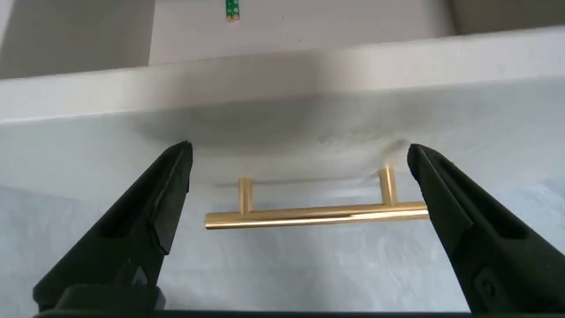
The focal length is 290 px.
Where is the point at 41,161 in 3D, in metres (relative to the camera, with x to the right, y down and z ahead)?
(-0.119, 0.002, 0.145)

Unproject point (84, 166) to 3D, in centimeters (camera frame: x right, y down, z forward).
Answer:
(-10.4, 0.5, 15.4)

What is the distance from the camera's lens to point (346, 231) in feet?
0.840

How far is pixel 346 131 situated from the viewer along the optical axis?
0.415 feet

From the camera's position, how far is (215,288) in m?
0.251

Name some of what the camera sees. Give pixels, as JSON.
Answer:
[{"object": "handle", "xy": [319, 216]}]

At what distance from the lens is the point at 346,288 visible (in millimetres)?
243

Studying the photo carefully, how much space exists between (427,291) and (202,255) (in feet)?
0.635

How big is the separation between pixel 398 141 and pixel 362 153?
2.0 centimetres

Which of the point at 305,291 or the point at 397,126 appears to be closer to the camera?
the point at 397,126

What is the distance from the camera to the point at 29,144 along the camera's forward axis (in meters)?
0.127

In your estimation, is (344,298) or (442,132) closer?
(442,132)

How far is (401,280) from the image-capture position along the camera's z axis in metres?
0.241

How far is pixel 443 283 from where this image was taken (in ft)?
0.783

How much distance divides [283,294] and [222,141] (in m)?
0.169

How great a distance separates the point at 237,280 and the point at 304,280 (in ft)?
0.187

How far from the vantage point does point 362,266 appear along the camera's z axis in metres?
0.247
